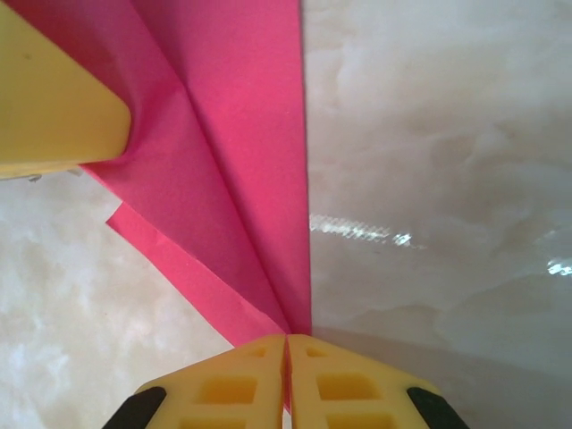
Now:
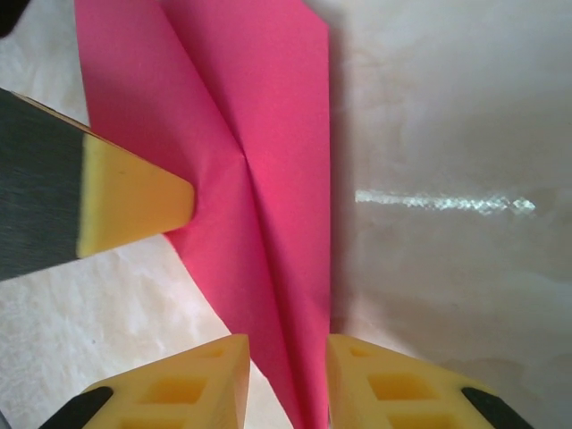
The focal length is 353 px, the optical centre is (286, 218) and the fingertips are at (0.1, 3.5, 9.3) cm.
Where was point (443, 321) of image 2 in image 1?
[365, 271]
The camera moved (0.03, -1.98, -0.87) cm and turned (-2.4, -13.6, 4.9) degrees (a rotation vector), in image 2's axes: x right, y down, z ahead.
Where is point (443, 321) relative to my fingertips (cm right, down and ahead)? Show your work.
Same point in image 1: (365, 271)
Lens distortion: small
Corrected for the turn = (365, 271) rotated by (2.4, 13.6, -4.9) degrees = (463, 249)
Parallax in y = 249 − 321 = -72 px
Pixels from centre = 249 − 218 = 31 px
Depth = (focal length × move down − pixels from centre × move ahead) ÷ parallax = (353 × (-1.98) − 31 × (-0.87)) ÷ (-72) = (-698.94 − (-26.97)) ÷ (-72) = -671.97 ÷ (-72) = 9.3 cm
Right of the camera = (x − centre x) × depth ÷ focal length = (443 − 286) × 9.3 ÷ 353 = 4.1 cm
Down from the camera = (y − centre y) × depth ÷ focal length = (321 − 218) × 9.3 ÷ 353 = 2.7 cm
From the fingertips = (right, down, depth) − fingertips = (4.1, 2.7, 9.3) − (0.1, 3.5, 9.3) = (4.0, -0.8, 0.0) cm
Between the fingers? maybe
